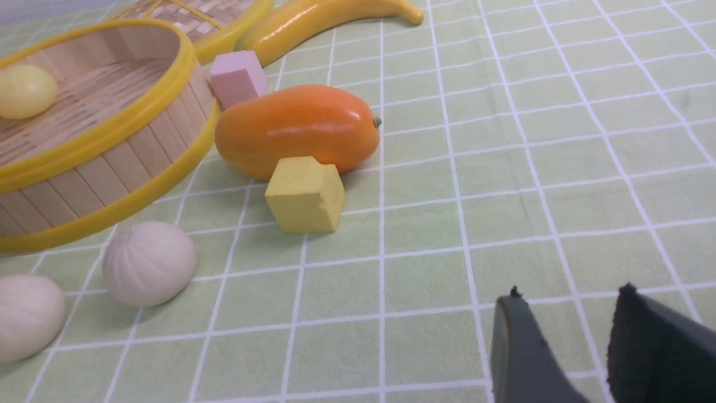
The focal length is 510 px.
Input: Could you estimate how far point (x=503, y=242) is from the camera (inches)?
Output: The camera is 11.1 in from point (x=503, y=242).
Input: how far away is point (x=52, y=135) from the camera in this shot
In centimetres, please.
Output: I'd say 41.7 cm.
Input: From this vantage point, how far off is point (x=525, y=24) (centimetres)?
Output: It's roughly 44.2 cm from the lens.
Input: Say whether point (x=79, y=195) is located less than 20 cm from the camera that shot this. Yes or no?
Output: no
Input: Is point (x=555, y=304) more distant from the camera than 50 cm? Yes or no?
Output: no
